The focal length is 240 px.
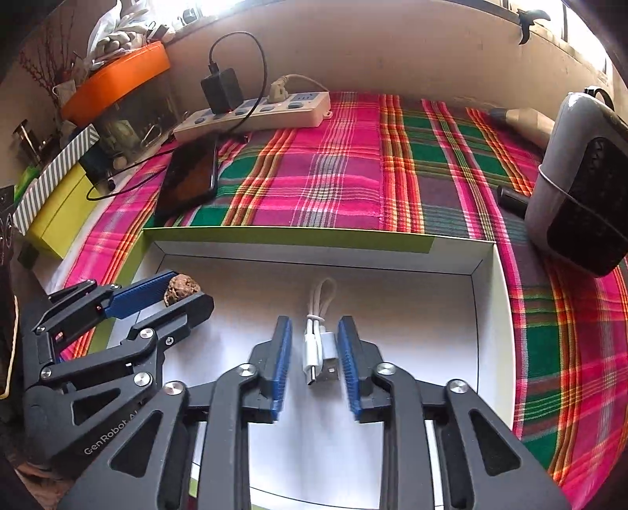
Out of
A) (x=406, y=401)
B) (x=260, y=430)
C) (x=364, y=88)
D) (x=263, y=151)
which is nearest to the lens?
(x=406, y=401)

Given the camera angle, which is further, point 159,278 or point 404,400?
point 159,278

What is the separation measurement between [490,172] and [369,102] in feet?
0.674

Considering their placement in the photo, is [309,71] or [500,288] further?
[309,71]

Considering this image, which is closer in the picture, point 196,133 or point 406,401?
point 406,401

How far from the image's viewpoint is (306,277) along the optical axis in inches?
5.85

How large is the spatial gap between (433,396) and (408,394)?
1.2 cm

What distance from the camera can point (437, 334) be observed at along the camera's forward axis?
0.117 meters

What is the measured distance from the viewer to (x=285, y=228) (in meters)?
0.129

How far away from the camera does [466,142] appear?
21.7 centimetres

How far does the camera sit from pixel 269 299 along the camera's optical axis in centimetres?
14.5

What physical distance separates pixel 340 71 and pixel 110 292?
433mm

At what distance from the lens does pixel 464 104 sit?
28.1cm

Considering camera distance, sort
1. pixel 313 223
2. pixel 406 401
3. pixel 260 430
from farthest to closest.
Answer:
pixel 313 223, pixel 260 430, pixel 406 401

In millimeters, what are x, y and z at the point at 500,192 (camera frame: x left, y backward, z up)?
(-170, -162, 64)

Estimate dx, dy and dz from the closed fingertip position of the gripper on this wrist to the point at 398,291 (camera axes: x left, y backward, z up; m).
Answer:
(-0.049, -0.005, 0.020)

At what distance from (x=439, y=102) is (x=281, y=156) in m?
0.283

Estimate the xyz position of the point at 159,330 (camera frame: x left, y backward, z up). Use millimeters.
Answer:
(77, -101, -34)

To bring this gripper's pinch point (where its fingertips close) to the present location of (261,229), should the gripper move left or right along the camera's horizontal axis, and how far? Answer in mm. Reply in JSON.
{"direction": "left", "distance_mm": 30}

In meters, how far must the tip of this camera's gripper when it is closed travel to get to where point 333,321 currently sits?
0.011

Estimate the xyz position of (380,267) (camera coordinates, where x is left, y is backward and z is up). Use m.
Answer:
(-0.040, -0.140, -0.003)

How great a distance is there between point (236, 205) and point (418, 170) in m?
0.167

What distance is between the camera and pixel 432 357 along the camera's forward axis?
0.111 metres

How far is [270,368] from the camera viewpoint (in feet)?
0.266

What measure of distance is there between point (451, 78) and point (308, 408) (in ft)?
1.537

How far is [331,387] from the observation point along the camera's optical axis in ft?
0.372

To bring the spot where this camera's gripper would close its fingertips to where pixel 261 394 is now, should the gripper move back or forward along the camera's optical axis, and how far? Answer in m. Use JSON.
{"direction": "back", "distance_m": 0.057}
